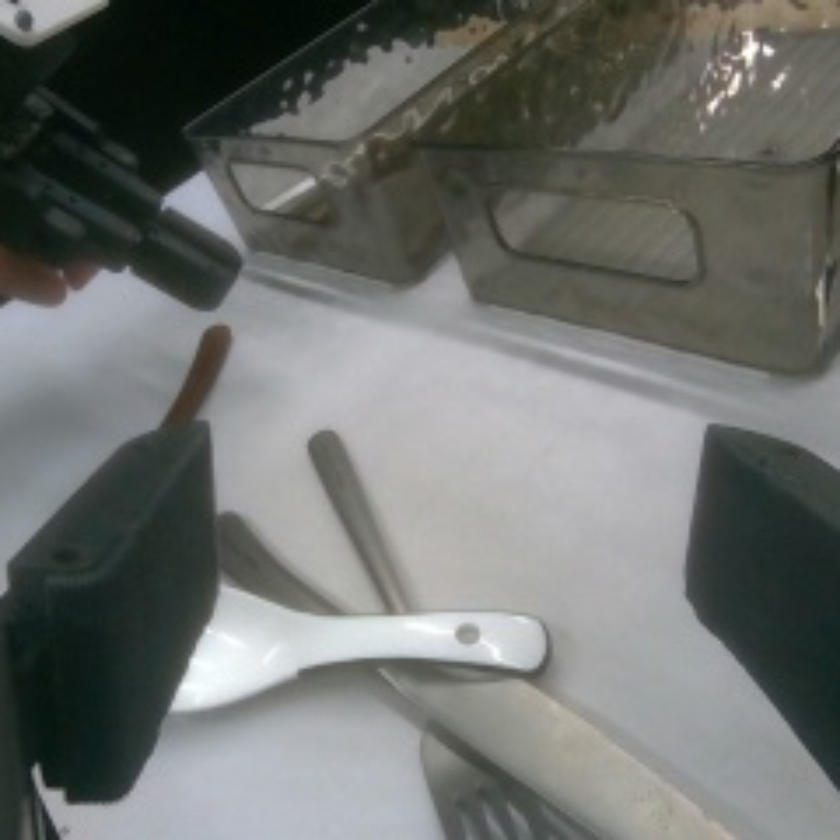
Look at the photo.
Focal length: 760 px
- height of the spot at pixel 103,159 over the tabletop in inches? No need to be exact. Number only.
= 4
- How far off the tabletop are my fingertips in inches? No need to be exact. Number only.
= 4
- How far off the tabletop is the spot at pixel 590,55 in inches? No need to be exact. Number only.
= 2
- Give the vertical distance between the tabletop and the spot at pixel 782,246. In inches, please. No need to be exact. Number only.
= 2
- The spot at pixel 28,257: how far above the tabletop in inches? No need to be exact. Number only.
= 4
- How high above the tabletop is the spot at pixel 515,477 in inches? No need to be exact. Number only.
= 0
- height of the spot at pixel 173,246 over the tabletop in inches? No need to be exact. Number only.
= 3
